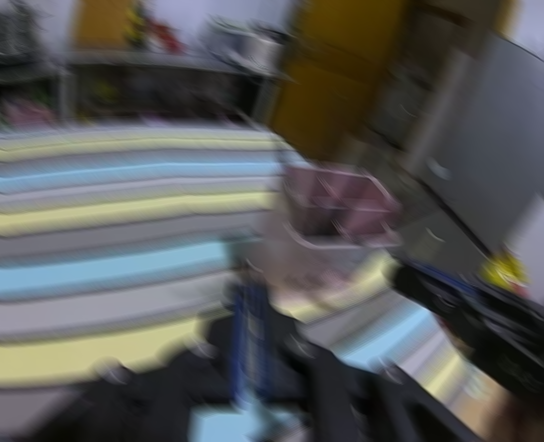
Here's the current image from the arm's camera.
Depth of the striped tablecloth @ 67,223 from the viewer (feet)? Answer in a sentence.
It's 1.0 feet away.
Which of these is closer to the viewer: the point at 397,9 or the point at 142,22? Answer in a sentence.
That's the point at 142,22.
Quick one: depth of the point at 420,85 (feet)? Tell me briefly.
Estimated at 11.1 feet.
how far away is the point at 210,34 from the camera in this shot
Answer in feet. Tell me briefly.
Estimated at 4.3 feet.
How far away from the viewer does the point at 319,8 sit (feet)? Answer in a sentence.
I'd estimate 4.1 feet.
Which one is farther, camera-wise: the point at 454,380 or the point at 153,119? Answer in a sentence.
It would be the point at 153,119.
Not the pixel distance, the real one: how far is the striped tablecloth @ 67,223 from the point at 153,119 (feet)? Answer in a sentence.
I'd say 4.2 feet.
